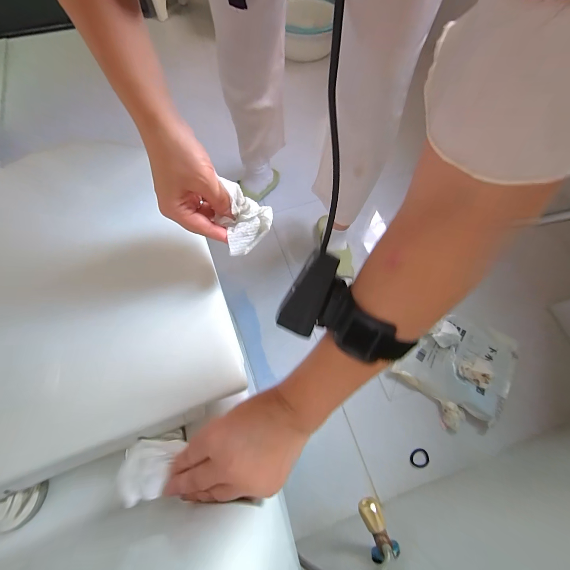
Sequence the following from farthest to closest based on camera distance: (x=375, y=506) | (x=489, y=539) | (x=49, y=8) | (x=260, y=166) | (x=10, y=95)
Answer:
1. (x=49, y=8)
2. (x=10, y=95)
3. (x=489, y=539)
4. (x=260, y=166)
5. (x=375, y=506)

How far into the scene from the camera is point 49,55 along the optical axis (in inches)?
47.19

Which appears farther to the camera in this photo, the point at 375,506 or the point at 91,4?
the point at 375,506

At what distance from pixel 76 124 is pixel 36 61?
324 mm

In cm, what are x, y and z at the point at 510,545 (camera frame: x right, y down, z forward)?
(69.2, 79.8, 85.4)

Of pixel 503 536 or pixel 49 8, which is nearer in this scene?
pixel 503 536

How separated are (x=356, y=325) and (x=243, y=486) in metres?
0.152

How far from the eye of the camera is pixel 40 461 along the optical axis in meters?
0.275

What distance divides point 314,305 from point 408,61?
15.85 inches

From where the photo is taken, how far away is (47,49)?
3.946 feet

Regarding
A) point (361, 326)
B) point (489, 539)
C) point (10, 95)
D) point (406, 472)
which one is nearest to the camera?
point (361, 326)

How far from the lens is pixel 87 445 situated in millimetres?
284

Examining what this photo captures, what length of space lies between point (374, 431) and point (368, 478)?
0.095 metres

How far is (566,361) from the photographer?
0.718 meters

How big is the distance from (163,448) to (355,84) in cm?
54.0

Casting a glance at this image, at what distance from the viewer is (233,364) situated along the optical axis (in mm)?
299

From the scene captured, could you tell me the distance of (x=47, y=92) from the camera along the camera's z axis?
3.774 feet

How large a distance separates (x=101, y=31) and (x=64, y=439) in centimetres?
37.3

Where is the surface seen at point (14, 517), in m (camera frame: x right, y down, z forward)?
(-0.263, 0.227, 0.271)

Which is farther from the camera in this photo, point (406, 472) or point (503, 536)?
point (503, 536)

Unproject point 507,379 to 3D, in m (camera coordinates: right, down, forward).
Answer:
(0.538, 0.229, 0.673)

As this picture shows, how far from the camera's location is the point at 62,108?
1.157 meters

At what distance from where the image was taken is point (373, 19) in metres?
0.368
